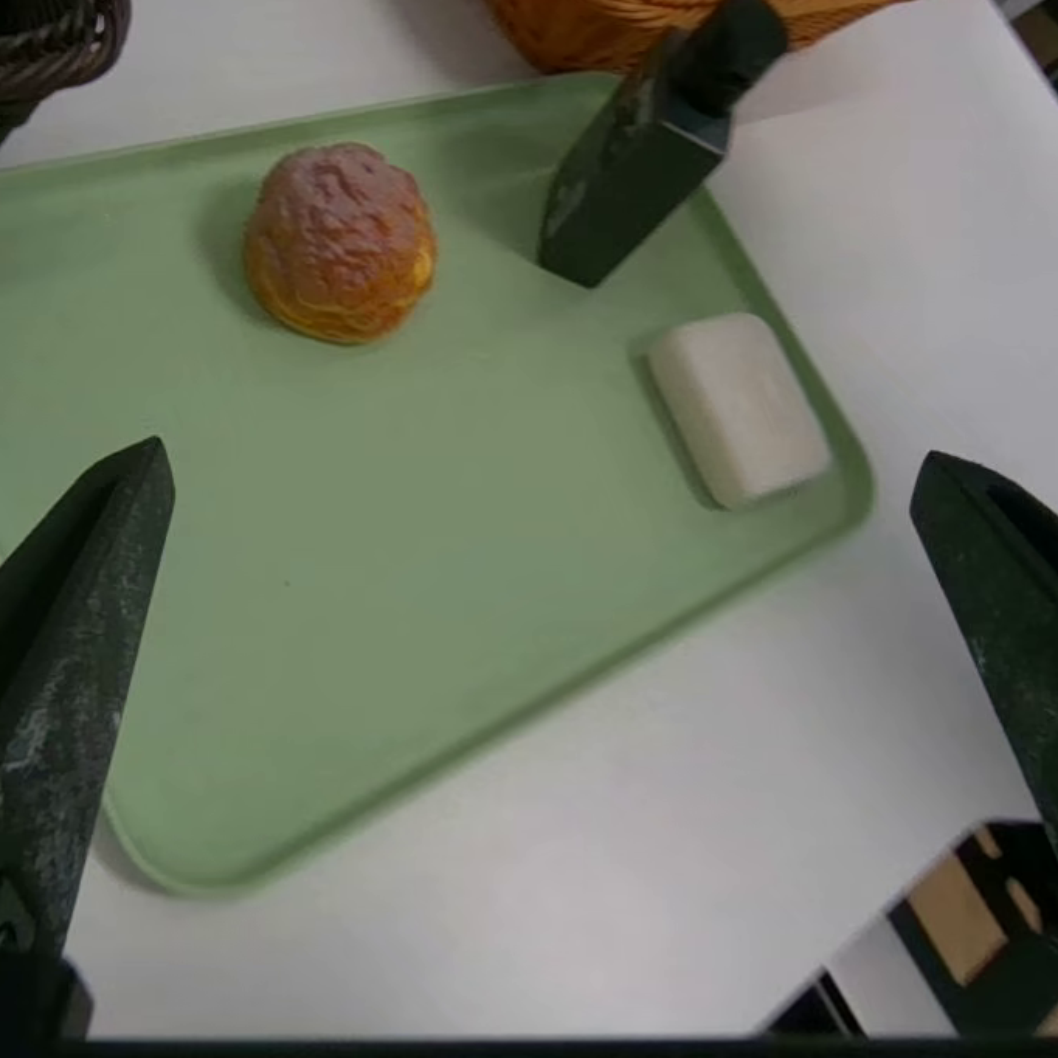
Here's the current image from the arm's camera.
- What horizontal direction, left or right, takes the white soap bar to the green tray seen at (453, 535) in this picture?
- left
- Please say whether the green tray seen at (453, 535) appears left or right of the dark pump bottle in the photo.
- left
- On screen, is the green tray seen at (453, 535) positioned down or up compared with the dark pump bottle?
- down
- With the dark pump bottle as the reference, is the white soap bar down or up on screen?
- down
